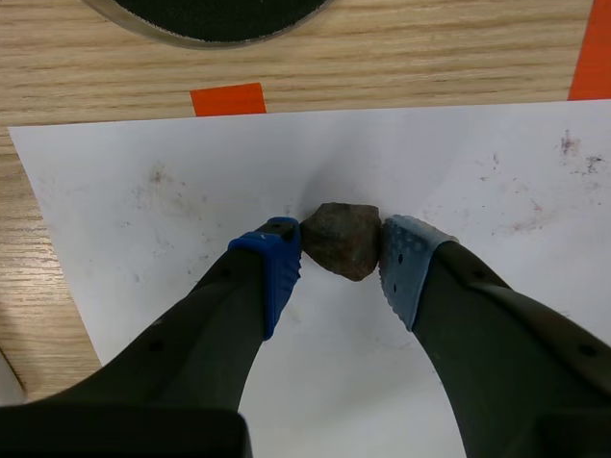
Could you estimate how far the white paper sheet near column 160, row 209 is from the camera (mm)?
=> 122 mm
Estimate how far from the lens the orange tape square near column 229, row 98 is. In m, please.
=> 0.105 m
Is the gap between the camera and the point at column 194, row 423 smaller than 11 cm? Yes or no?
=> yes
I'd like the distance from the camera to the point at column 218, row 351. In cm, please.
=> 8.5 cm
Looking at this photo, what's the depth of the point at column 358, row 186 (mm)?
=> 115 mm
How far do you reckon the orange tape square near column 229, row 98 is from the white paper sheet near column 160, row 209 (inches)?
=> 1.7 in
